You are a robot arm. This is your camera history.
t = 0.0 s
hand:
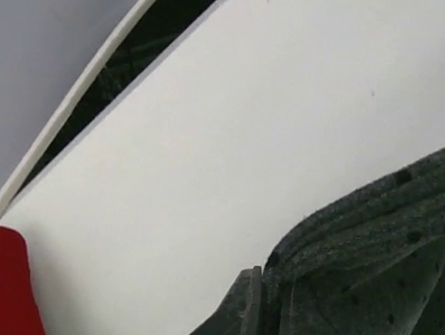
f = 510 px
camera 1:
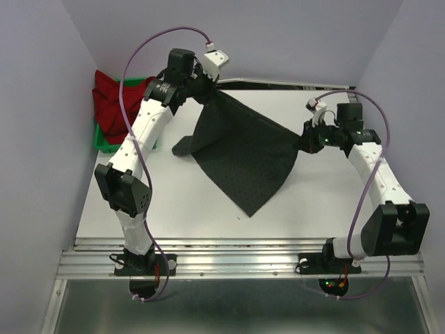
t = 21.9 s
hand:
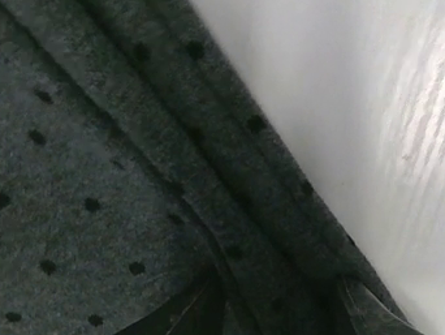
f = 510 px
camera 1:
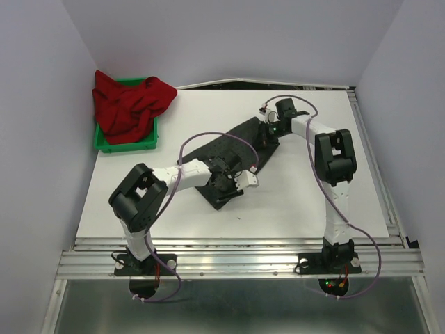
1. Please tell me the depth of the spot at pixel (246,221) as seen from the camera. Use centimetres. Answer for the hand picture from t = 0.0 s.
48.8 cm
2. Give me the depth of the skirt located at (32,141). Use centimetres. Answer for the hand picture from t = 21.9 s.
13.6 cm
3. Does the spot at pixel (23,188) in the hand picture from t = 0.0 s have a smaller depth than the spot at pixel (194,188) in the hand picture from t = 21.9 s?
No
